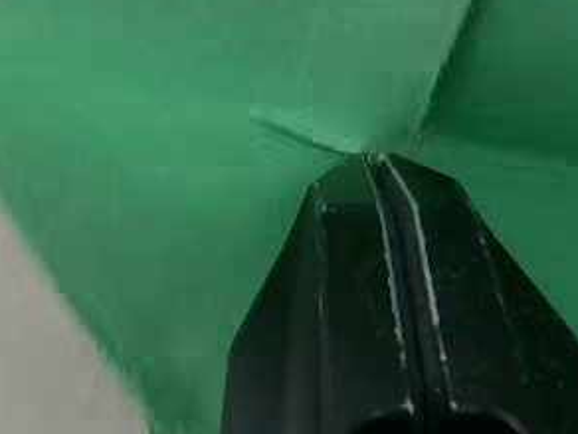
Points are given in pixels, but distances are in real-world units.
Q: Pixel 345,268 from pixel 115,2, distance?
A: About 6 cm.
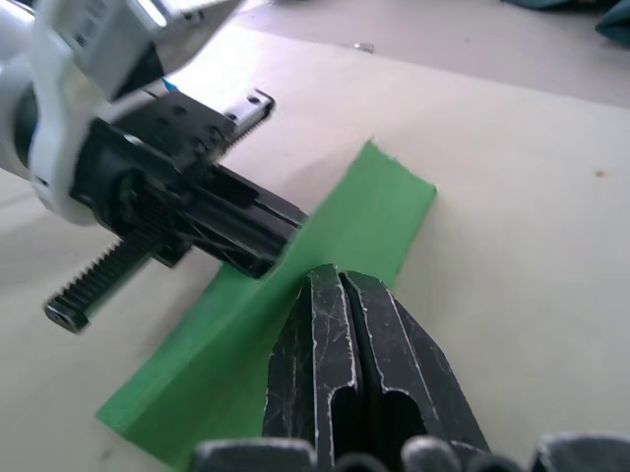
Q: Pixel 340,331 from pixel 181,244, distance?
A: About 11 cm.
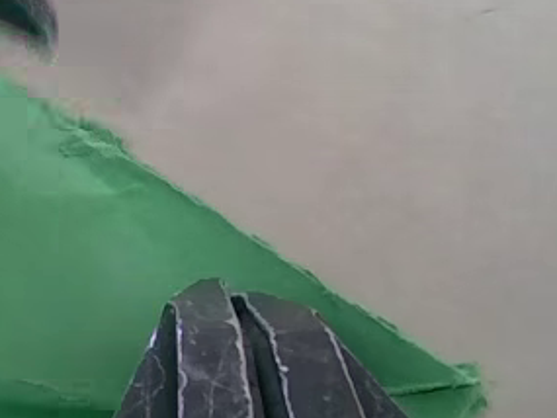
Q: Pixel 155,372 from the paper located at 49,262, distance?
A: About 4 cm.
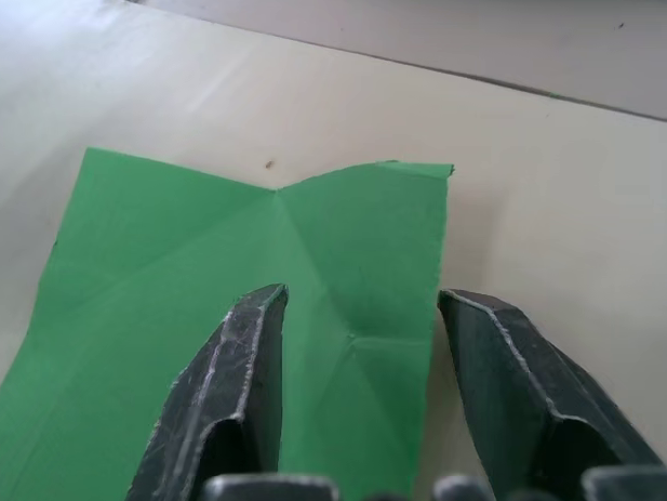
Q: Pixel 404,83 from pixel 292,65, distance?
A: About 6 cm.
